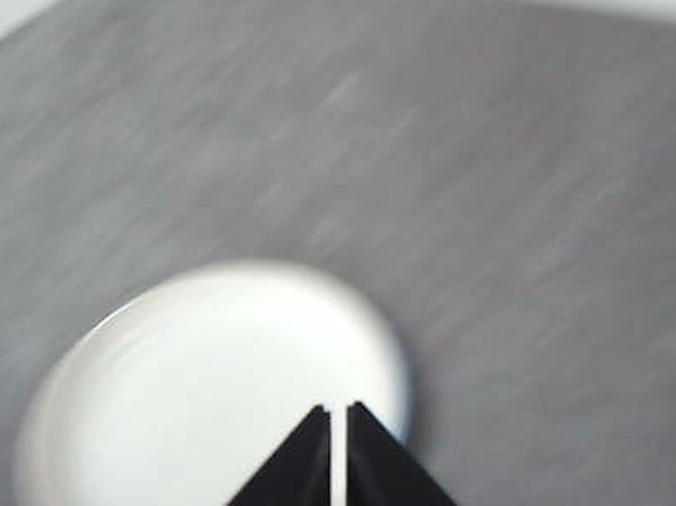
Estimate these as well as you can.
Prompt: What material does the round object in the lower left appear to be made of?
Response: It appears to be made of a smooth, glossy material such as ceramic or plastic.

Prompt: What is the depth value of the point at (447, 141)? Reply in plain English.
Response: The estimated depth of the point at (447, 141) from the camera is 62.5 centimetres.

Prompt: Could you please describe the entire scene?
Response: A round white plate lies on a grey, faintly streaked surface, partly cut off by the lower edge of the image. Two dark, angular gripper fingers extend up from the bottom and overlap the plate. The view is blurred, and pale areas are visible beyond the surface at the top corners.

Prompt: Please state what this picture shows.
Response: The picture shows a blurry view of a white plate on a grey surface, with the dark tips of a gripper at the bottom edge.

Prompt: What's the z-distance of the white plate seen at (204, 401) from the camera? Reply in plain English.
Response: Seen from the camera, the white plate seen at (204, 401) lies at a depth of 46.6 centimetres.

